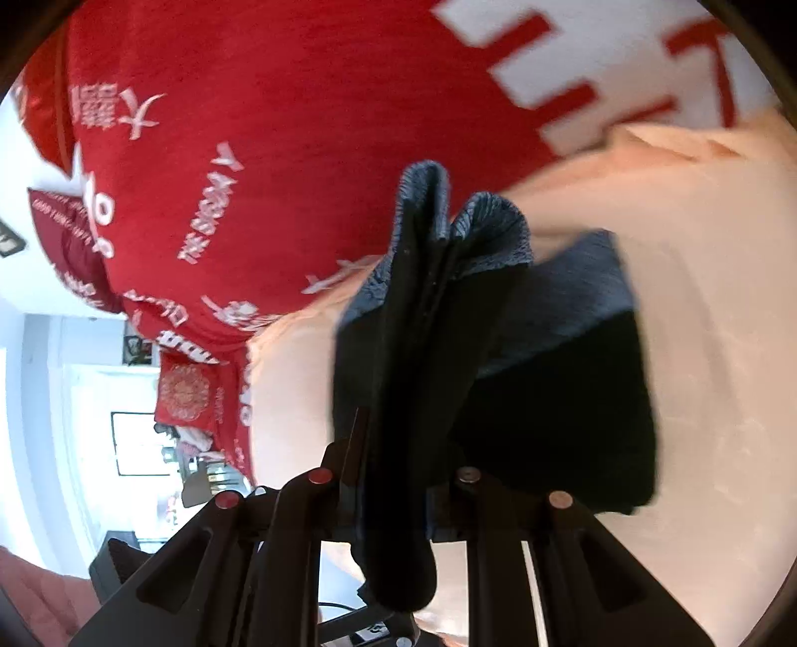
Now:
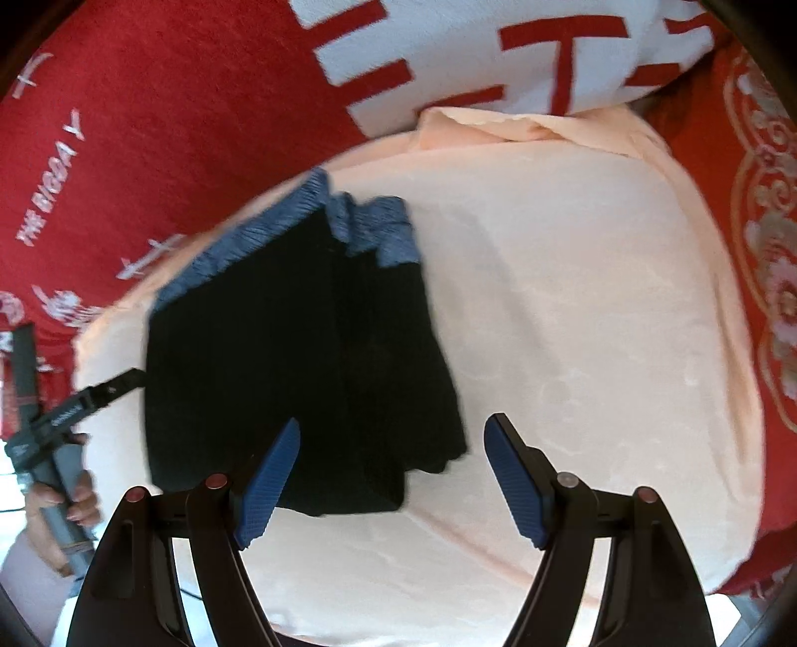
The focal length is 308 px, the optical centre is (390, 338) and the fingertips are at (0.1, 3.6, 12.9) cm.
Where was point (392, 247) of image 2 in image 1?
[611, 290]
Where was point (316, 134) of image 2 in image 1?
[507, 157]
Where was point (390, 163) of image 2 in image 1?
[590, 187]
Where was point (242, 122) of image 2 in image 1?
[431, 148]
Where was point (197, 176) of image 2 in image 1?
[389, 201]
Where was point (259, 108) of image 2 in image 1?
[447, 134]
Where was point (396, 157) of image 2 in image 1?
[594, 180]
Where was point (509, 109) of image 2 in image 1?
[685, 123]
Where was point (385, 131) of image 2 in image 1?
[575, 150]
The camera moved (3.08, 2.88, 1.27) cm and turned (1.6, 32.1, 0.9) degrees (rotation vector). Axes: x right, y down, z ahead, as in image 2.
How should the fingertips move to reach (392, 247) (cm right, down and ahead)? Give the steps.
In image 1: (611, 290)
Lens distortion: too large to triangulate
Depth by eye ≈ 17.1 cm
Right of the camera = (x - centre x) × depth / focal length = (392 - 390) × 17.1 / 308 = 0.1 cm
Down from the camera = (y - centre y) × depth / focal length = (247 - 338) × 17.1 / 308 = -5.1 cm
Offset = (right, down, depth) - fingertips = (0.1, -5.1, 17.1) - (0.1, 3.6, 12.9) = (0.0, -8.7, 4.2) cm
If I closed now, would that point be between the fingertips? no
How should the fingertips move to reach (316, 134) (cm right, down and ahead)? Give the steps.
In image 1: (507, 157)
Lens distortion: too large to triangulate
Depth by eye ≈ 19.2 cm
Right of the camera ≈ -5.6 cm
Down from the camera ≈ -15.5 cm
Offset = (right, down, depth) - fingertips = (-5.6, -15.5, 19.2) - (0.1, 3.6, 12.9) = (-5.7, -19.1, 6.3) cm
If I closed now, would that point be between the fingertips? no
